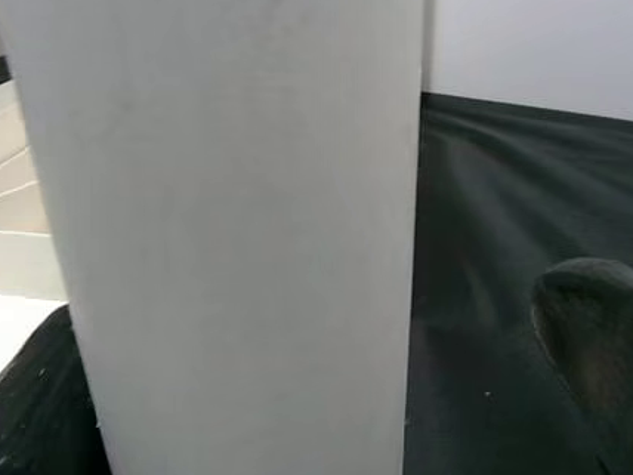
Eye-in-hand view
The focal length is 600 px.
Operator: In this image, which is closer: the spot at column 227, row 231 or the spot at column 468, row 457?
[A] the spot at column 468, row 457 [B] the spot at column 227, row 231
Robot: B
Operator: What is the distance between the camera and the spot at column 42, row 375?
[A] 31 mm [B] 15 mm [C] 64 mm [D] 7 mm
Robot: C
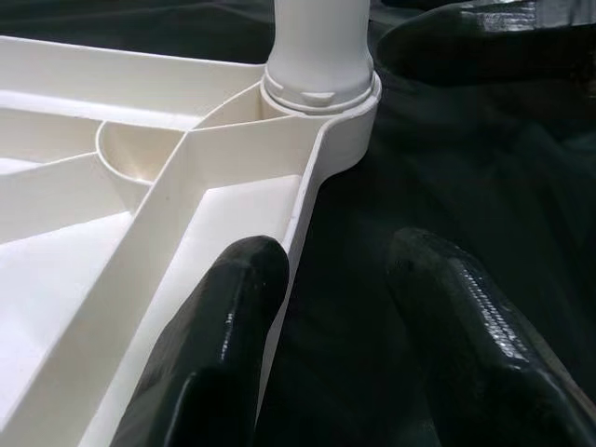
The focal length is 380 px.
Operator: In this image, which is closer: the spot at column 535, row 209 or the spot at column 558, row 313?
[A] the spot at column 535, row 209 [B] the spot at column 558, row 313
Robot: B
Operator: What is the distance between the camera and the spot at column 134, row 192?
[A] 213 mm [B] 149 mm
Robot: B
